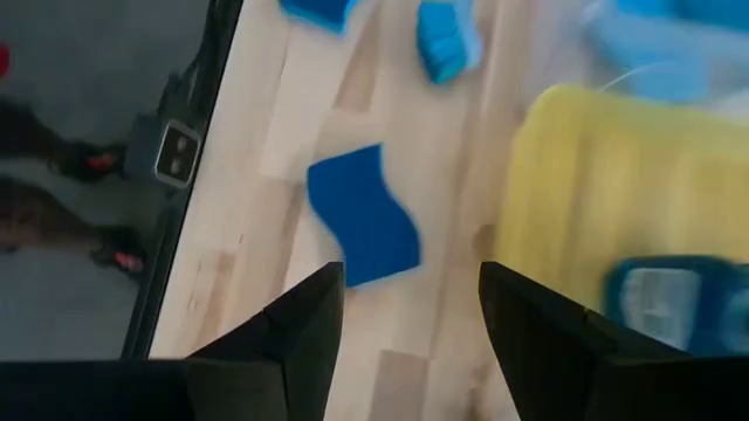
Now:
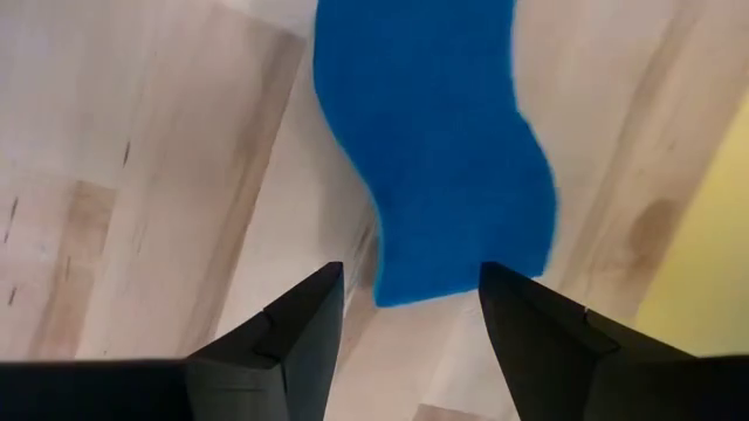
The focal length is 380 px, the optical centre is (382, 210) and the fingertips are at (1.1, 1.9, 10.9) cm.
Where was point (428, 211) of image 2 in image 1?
[367, 246]
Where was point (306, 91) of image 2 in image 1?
[308, 205]
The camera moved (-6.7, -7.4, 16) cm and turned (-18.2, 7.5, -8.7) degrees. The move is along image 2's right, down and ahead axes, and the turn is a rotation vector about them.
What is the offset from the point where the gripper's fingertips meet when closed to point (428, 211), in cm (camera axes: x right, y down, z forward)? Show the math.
In image 1: (367, 246)
Lens distortion: small
With the camera's turn undone = (367, 246) rotated by (18.2, -7.5, 8.7) degrees = (319, 117)
Disparity in x = 319 − 428 = -109 px
Pixels from centre = 319 − 382 = -63 px
Depth = (focal length × move right − pixels from centre × move ahead) ÷ disparity = (380 × (-6.7) − (-63) × 16) ÷ (-109) = (-2546 − (-1008)) ÷ (-109) = -1538 ÷ (-109) = 14.1 cm
Right of the camera = (x − centre x) × depth ÷ focal length = (428 − 382) × 14.1 ÷ 380 = 1.7 cm
Down from the camera = (y − centre y) × depth ÷ focal length = (211 − 210) × 14.1 ÷ 380 = 0.0 cm
Offset = (right, down, depth) − fingertips = (1.7, 0.0, 14.1) − (1.1, 1.9, 10.9) = (0.6, -1.9, 3.2) cm
Between the fingers? no
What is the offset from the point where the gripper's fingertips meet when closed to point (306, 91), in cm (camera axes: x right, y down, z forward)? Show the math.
In image 1: (308, 205)
Lens distortion: small
With the camera's turn undone = (308, 205) rotated by (18.2, -7.5, 8.7) degrees = (260, 61)
Disparity in x = 260 − 306 = -46 px
Pixels from centre = 260 − 382 = -122 px
Depth = (focal length × move right − pixels from centre × move ahead) ÷ disparity = (380 × (-6.7) − (-122) × 16) ÷ (-46) = (-2546 − (-1952)) ÷ (-46) = -594 ÷ (-46) = 12.9 cm
Right of the camera = (x − centre x) × depth ÷ focal length = (306 − 382) × 12.9 ÷ 380 = -2.6 cm
Down from the camera = (y − centre y) × depth ÷ focal length = (91 − 210) × 12.9 ÷ 380 = -4.0 cm
Offset = (right, down, depth) − fingertips = (-2.6, -4.0, 12.9) − (1.1, 1.9, 10.9) = (-3.7, -5.9, 2.0) cm
Between the fingers? no
